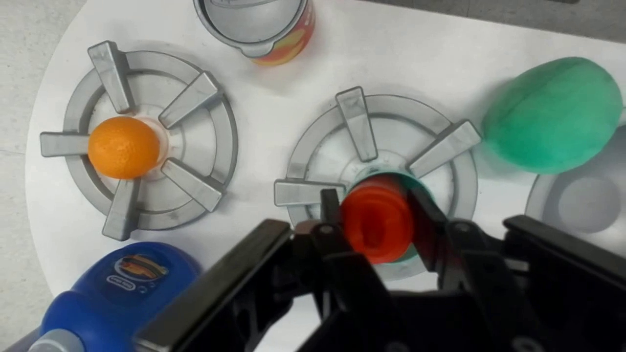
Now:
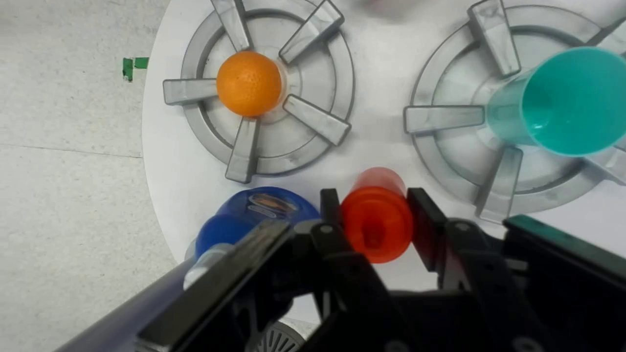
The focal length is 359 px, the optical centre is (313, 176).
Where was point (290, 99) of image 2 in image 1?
[168, 162]
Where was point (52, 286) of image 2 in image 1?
out of view
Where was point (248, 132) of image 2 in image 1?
[125, 192]
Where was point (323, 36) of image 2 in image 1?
[202, 106]
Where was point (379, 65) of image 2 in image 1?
[261, 132]
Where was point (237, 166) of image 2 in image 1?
[115, 224]
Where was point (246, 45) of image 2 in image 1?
[126, 106]
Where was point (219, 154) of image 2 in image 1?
[101, 206]
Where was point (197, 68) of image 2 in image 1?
[81, 120]
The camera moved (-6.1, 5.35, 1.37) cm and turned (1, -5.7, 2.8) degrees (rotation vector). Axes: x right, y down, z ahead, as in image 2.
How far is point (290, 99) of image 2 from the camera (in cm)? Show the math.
In image 1: (168, 162)
Lens distortion: small
With the camera's turn undone = (168, 162) rotated by (-1, 5.7, -2.8) degrees = (208, 175)
Disparity in x = 208 - 290 = -82 px
Pixels from centre = 208 - 313 = -105 px
Depth = (focal length * move right - pixels from centre * move ahead) / disparity = (359 * (-6.1) - (-105) * 1.37) / (-82) = (-2189.9 - (-143.85)) / (-82) = -2046.05 / (-82) = 25.0 cm
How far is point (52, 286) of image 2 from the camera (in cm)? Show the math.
In image 1: out of view, so can't triangulate
Estimated depth ≈ 90.7 cm
